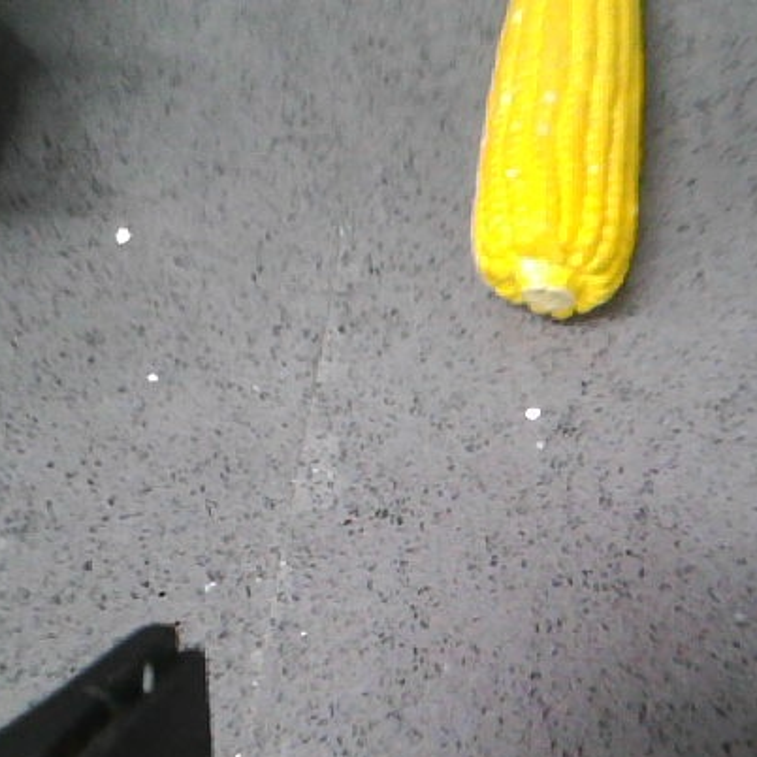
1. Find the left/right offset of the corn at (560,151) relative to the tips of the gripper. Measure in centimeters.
Something like 1.8 cm to the right.
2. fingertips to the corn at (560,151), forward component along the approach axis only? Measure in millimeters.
I'd say 192 mm.
